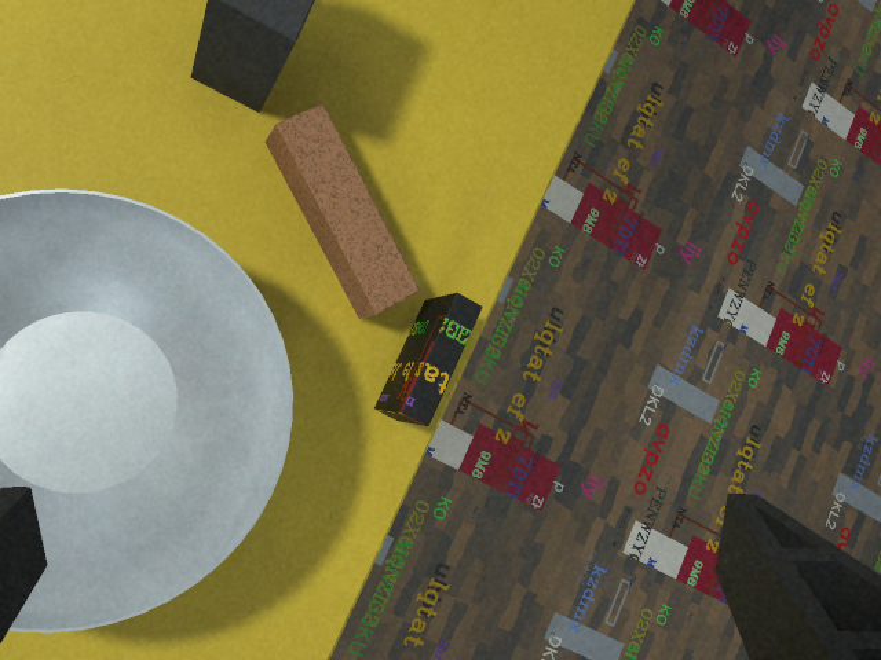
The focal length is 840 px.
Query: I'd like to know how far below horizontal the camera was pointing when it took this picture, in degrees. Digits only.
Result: 69
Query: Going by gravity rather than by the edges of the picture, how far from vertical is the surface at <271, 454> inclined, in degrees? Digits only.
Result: 7
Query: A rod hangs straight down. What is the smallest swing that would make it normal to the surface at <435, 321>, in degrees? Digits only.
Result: 90
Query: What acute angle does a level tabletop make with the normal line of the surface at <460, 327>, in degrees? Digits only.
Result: 90
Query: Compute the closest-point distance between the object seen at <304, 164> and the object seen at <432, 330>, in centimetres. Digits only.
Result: 1.3
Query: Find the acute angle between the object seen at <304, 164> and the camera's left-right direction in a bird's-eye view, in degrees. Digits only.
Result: 61
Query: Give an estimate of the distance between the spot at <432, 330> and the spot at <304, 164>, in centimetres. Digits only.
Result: 9.9
